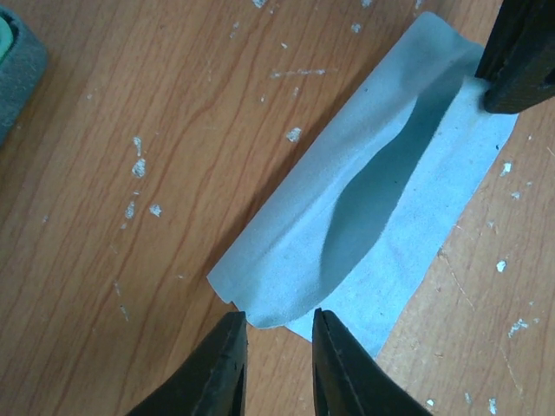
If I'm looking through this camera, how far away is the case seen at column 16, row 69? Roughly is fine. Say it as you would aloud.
eleven centimetres
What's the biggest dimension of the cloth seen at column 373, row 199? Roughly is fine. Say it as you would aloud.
eleven centimetres
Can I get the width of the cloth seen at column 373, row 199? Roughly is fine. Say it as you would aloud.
seven centimetres
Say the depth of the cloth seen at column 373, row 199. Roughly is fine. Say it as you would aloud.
twelve centimetres
